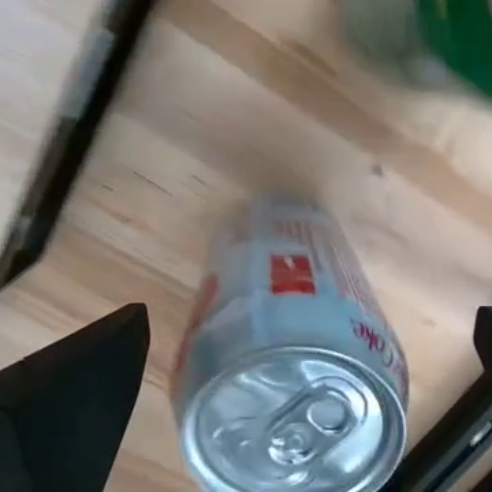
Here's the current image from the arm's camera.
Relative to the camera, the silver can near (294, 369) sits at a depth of 4 in.
